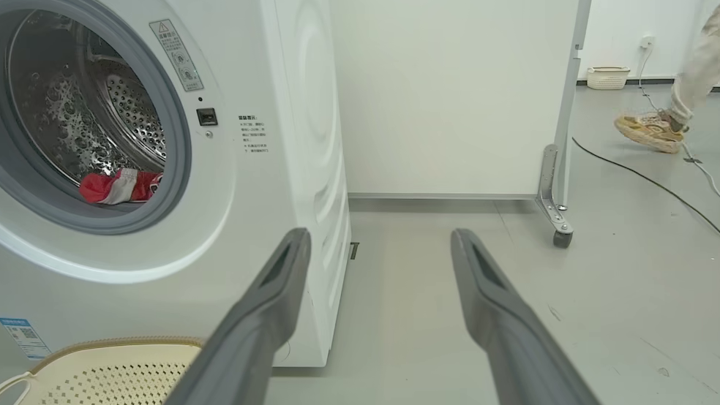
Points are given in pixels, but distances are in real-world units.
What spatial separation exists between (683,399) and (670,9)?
3.12m

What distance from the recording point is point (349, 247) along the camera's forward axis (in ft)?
3.06

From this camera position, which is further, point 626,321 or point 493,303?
point 626,321

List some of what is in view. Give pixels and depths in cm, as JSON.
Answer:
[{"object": "white washing machine", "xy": [293, 90], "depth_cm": 46.7}, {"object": "castor leg", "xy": [552, 206], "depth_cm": 101.3}, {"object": "cream basket", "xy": [74, 397], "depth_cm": 53.9}]

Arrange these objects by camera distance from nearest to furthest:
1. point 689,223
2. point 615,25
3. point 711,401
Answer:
point 711,401 < point 689,223 < point 615,25

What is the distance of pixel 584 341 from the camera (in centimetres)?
66.2

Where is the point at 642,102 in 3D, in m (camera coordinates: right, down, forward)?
(1.754, -0.621, 2.160)

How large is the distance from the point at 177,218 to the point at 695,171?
170.4 centimetres

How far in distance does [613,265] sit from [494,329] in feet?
3.23

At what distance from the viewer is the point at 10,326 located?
607mm

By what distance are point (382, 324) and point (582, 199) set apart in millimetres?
848

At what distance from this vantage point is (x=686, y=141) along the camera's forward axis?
60.93 inches

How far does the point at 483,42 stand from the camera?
34.25 inches

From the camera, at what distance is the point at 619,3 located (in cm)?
252.1

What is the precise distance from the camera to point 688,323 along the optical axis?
0.68 m

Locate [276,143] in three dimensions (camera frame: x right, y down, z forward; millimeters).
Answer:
(-99, -70, 428)

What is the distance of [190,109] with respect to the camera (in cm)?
43.2

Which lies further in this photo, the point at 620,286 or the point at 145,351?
the point at 620,286
